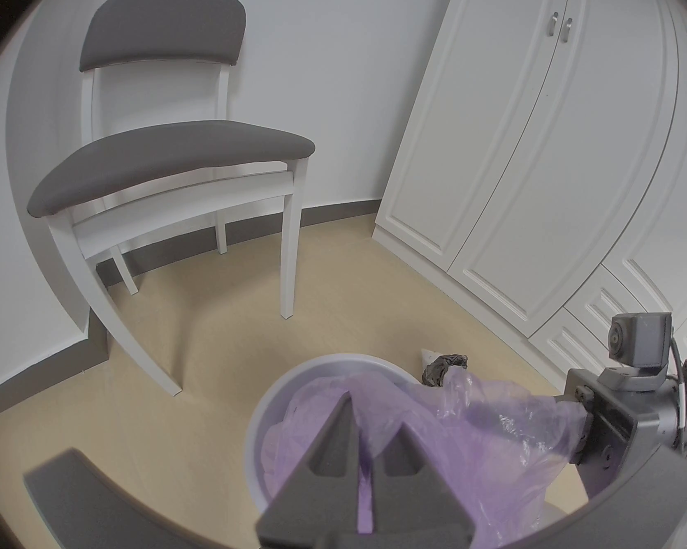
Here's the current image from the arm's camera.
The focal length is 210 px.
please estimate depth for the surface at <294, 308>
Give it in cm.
About 60.5 centimetres.
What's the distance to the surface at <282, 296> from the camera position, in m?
Roughly 0.528 metres.
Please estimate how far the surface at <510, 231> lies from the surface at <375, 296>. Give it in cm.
Estimated: 49.9 centimetres.
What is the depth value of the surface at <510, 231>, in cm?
Roughly 55.2 centimetres.
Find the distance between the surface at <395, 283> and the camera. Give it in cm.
Depth: 79.6 centimetres.
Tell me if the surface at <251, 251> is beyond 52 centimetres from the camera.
yes
